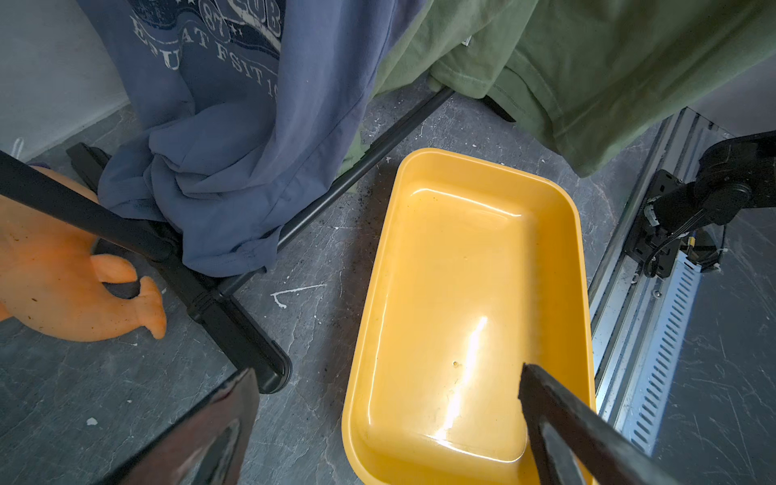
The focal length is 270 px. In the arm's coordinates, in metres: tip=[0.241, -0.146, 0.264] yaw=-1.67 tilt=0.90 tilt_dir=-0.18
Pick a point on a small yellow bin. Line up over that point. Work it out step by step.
Small yellow bin: pixel (478, 294)
Going straight down, the gripper lands at: (366, 370)
Error right in the image ≈ 0.149 m
Error up in the image ≈ 0.087 m
Image right, in the arm's axes = (cos(yaw), sin(yaw)) = (cos(-1.67), sin(-1.67)) = (-0.099, -0.995)
Image up, in the arm's axes = (-sin(yaw), cos(yaw)) = (0.995, -0.099)
Move = error right × image right + error up × image up = 0.149 × (-0.099, -0.995) + 0.087 × (0.995, -0.099) = (0.072, -0.157) m
Goal = tip + move = (0.241, -0.146) + (0.072, -0.157) = (0.313, -0.303) m
Length of the move = √(0.072² + (-0.157)²) = 0.173 m
Lined up already (within 0.02 m)? 0.173 ≥ 0.02, so no
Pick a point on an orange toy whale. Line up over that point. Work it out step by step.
Orange toy whale: pixel (90, 317)
Going straight down, the gripper lands at: (366, 370)
Error right in the image ≈ -0.280 m
Error up in the image ≈ 0.046 m
Image right, in the arm's axes = (cos(yaw), sin(yaw)) = (cos(-1.67), sin(-1.67)) = (-0.099, -0.995)
Image up, in the arm's axes = (-sin(yaw), cos(yaw)) = (0.995, -0.099)
Move = error right × image right + error up × image up = -0.280 × (-0.099, -0.995) + 0.046 × (0.995, -0.099) = (0.073, 0.274) m
Goal = tip + move = (0.241, -0.146) + (0.073, 0.274) = (0.314, 0.128) m
Length of the move = √(0.073² + 0.274²) = 0.284 m
Lined up already (within 0.02 m)? 0.284 ≥ 0.02, so no
